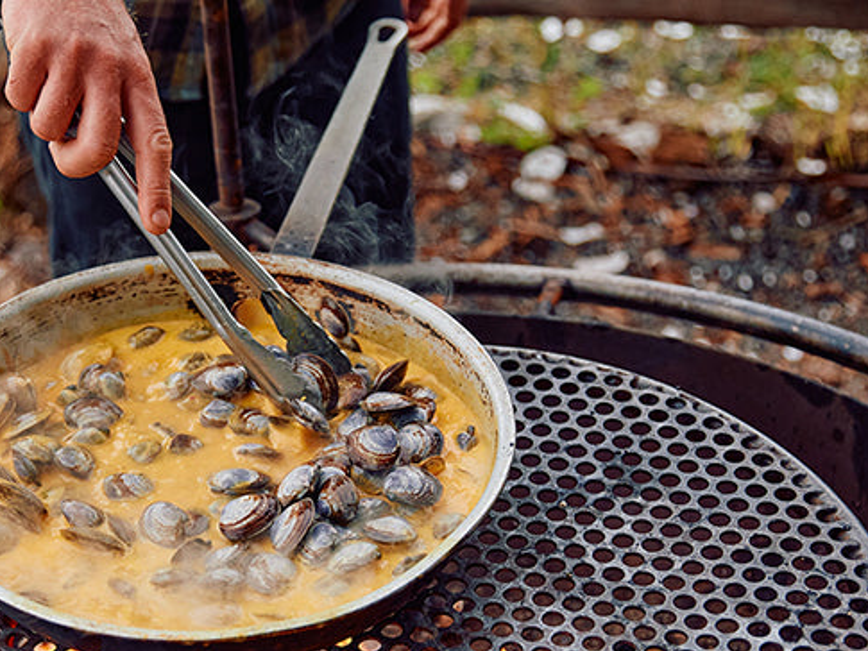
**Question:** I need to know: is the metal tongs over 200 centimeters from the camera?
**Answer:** No

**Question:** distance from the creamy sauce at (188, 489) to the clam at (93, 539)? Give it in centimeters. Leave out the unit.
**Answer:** 7.3

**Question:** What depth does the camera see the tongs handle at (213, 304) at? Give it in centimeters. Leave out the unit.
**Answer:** 95.5

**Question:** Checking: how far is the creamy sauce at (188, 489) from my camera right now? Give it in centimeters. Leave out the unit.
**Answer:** 95.9

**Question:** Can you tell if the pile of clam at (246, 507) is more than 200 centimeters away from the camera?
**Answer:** No

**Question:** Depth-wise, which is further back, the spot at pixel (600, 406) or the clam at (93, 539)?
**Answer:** spot at pixel (600, 406)

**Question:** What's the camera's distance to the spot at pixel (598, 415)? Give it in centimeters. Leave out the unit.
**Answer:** 105.5

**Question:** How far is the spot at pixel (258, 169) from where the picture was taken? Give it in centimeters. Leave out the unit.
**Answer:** 131.9

